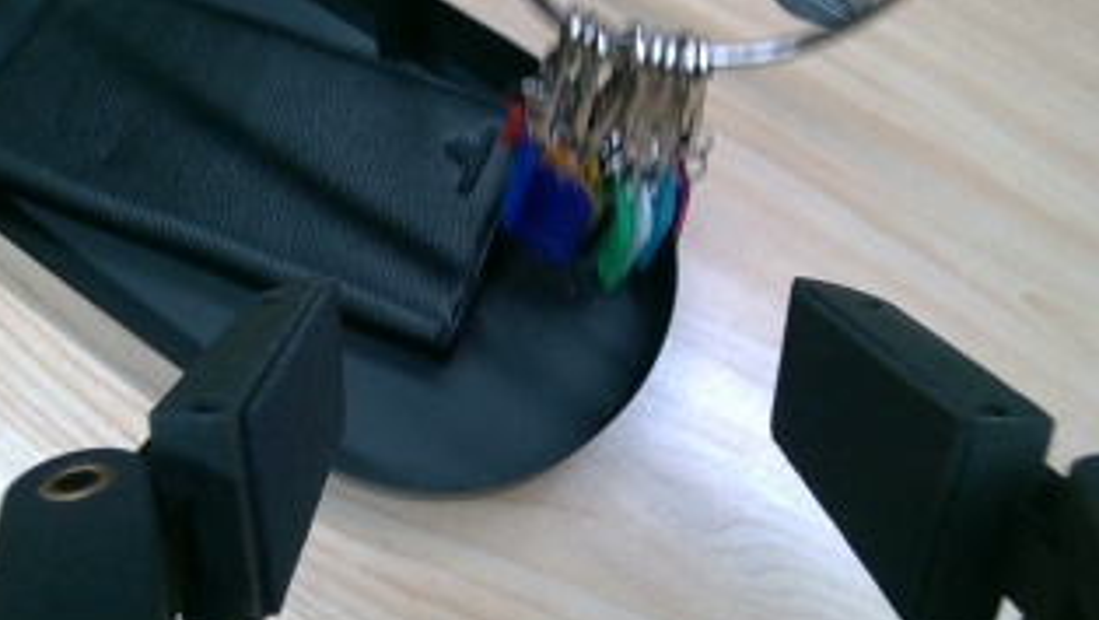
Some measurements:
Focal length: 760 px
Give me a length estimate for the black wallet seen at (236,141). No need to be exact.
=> 18 cm
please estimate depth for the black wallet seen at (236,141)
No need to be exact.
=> 26 cm
